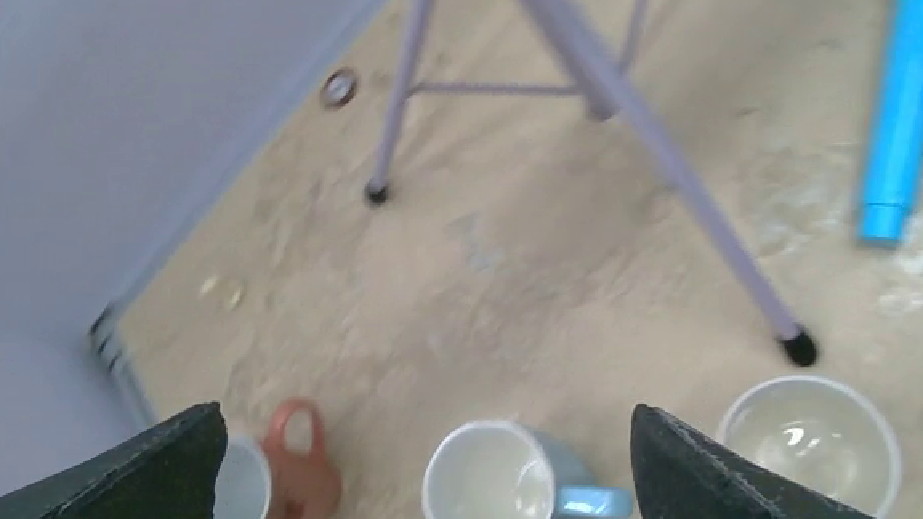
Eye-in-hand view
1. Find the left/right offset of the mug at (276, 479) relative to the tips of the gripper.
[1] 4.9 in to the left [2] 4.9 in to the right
1
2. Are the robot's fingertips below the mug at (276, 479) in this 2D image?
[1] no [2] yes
1
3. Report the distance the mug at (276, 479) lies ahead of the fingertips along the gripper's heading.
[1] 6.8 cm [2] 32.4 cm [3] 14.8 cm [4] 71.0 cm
3
